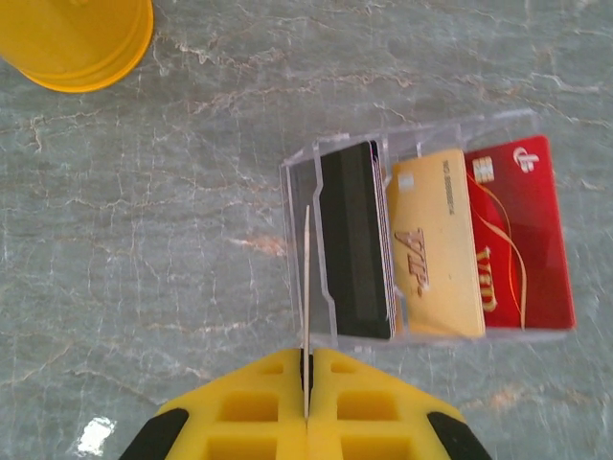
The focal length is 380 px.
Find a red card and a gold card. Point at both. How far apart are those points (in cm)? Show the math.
Red card: pixel (522, 231), depth ≈ 16.9 cm
Gold card: pixel (436, 244), depth ≈ 17.7 cm
Offset in the image plane ≈ 3.7 cm
Depth offset = 17.7 − 16.9 = 0.8 cm
Distance = √(offset in the image plane² + depth offset²) = √(3.7² + 0.8²) = 3.8 cm
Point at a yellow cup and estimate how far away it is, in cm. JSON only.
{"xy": [81, 39], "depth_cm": 18.7}
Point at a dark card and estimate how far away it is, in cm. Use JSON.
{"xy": [354, 241], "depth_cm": 18.7}
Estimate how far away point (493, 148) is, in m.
0.18
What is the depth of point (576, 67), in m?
0.24
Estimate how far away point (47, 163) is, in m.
0.22
